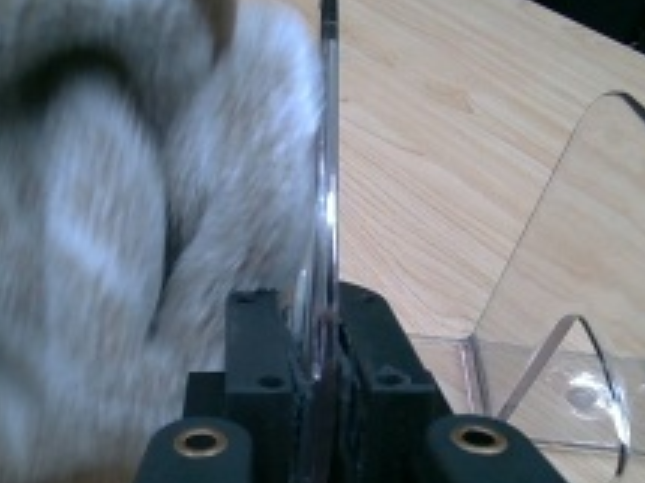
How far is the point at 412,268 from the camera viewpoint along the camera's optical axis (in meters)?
0.307

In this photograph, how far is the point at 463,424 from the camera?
0.236 ft

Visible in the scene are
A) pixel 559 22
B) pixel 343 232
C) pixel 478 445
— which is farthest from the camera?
pixel 559 22

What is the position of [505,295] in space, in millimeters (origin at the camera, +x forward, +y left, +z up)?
(304, -81, -25)

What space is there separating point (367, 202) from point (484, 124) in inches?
4.62

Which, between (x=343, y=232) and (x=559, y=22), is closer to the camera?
(x=343, y=232)

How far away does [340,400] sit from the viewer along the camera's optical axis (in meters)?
0.084

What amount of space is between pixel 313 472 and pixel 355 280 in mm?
215

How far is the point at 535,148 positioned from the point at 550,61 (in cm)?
12.4

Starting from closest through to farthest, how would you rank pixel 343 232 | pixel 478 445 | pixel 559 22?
pixel 478 445
pixel 343 232
pixel 559 22

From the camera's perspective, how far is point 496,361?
27.2cm

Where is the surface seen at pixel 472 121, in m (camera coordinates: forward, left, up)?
(0.415, -0.089, 0.072)

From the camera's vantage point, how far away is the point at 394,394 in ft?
0.249

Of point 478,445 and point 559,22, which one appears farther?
point 559,22

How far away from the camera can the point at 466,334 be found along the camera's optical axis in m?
0.281

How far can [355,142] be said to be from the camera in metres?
0.381

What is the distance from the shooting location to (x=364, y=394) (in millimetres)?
78

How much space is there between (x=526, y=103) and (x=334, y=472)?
39.7 centimetres

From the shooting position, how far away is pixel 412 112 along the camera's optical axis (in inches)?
16.31

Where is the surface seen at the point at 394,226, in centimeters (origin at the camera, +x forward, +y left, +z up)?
(32.8, -3.4, 0.7)
